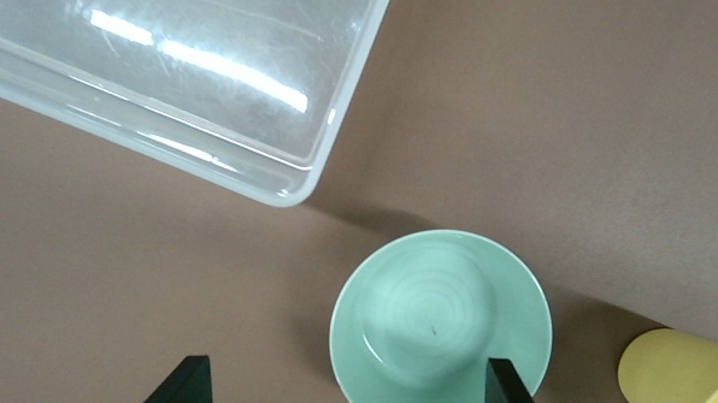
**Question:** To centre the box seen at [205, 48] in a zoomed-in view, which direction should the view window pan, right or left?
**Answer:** Left.

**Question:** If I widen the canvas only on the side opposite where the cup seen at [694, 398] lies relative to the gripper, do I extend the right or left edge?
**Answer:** Left.

